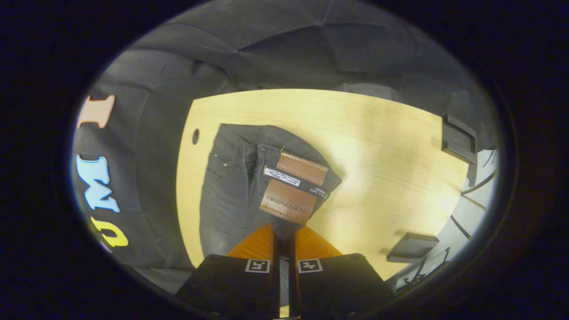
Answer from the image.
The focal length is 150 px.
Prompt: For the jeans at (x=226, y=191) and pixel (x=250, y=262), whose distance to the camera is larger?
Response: jeans at (x=226, y=191)

